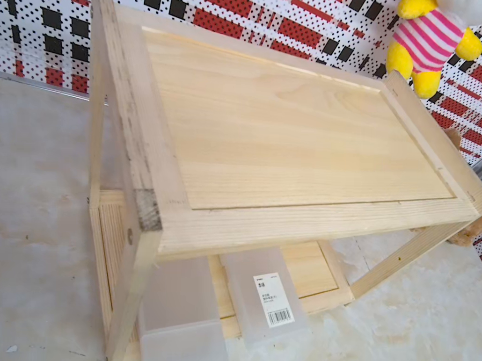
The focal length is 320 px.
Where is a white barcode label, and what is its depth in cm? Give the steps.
Pixel: (278, 313)
Edges: (265, 274), (282, 324)
Span in the image = √((282 − 265)² + (324 − 274)²) = 53 px
True span ≈ 5.5 cm
Distance = focal length × true span / span in the image = 320 × 5.5 / 53 = 33.2 cm
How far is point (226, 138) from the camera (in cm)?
19.4
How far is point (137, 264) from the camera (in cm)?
13.4
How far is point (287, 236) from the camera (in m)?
0.17
